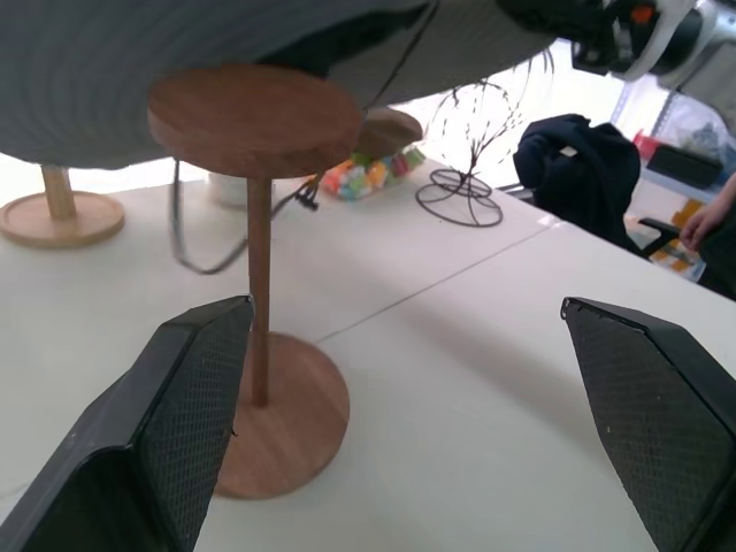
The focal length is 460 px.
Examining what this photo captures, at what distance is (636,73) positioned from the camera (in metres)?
0.31

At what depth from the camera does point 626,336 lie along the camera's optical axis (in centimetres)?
7.9

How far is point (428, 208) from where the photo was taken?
0.74 m

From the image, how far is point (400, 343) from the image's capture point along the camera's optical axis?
0.45 metres

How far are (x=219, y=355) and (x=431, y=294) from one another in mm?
462

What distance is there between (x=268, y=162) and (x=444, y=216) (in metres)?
0.59

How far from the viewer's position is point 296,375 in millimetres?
378

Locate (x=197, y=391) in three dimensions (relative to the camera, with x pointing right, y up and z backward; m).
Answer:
(-0.027, -0.018, -0.071)

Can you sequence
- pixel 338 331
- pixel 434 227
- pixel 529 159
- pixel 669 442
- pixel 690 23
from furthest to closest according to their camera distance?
1. pixel 529 159
2. pixel 434 227
3. pixel 338 331
4. pixel 690 23
5. pixel 669 442

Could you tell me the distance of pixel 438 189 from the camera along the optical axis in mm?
810

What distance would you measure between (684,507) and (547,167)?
1102mm

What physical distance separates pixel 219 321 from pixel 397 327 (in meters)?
0.39

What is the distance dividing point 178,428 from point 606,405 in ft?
0.25

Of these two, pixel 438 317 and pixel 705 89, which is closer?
pixel 705 89

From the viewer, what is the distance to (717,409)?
60 mm

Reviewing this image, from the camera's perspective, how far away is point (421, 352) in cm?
44.2

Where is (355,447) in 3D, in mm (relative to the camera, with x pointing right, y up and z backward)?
(-8, -129, -341)

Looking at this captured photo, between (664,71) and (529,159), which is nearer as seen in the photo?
(664,71)

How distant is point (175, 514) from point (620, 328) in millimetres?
79

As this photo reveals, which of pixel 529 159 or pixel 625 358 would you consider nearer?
pixel 625 358

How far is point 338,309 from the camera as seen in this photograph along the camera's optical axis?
18.67 inches

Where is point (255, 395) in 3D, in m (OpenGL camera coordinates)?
(-0.084, -0.090, -0.342)

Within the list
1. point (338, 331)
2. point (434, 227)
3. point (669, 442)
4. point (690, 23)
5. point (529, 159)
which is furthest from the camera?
point (529, 159)
